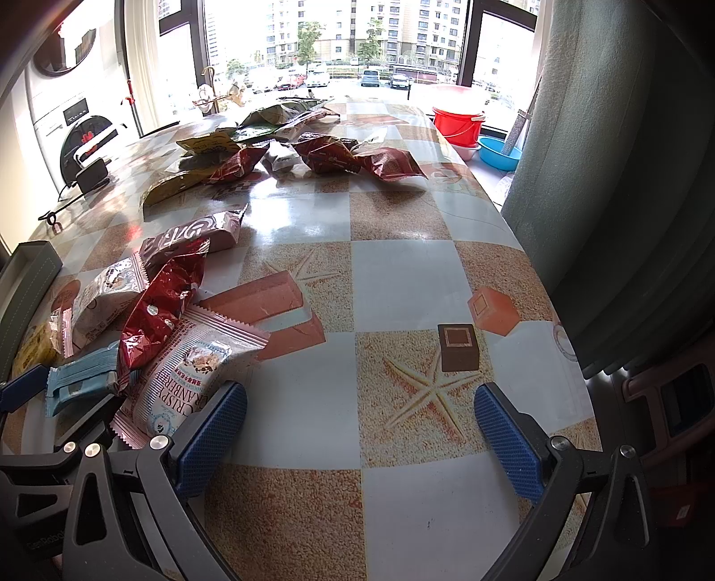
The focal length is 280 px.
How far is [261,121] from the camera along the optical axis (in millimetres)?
309

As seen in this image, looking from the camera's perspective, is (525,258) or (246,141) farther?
(246,141)

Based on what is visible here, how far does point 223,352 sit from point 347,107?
0.436 meters

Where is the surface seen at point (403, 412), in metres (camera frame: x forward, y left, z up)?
(0.108, -0.018, -0.045)

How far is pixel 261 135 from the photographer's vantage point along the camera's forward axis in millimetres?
275

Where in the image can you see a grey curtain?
[626, 156]

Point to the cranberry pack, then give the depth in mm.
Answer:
(187,371), 94 mm

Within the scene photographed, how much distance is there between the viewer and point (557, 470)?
5.2 centimetres

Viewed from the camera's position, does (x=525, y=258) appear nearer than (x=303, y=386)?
No

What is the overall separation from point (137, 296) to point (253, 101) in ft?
5.722

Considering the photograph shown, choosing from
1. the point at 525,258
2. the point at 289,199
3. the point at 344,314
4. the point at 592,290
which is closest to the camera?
the point at 344,314

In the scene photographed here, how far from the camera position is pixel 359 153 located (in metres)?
0.214

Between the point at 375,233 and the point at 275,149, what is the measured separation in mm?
152

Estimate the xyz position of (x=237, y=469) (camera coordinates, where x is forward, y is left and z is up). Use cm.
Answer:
(9.0, 5.0, -6.7)

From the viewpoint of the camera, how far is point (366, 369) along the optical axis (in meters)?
0.119

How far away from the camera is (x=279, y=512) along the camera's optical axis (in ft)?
0.265

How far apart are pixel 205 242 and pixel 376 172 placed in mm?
134

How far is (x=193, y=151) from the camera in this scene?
0.231 metres

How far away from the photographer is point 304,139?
0.253 meters
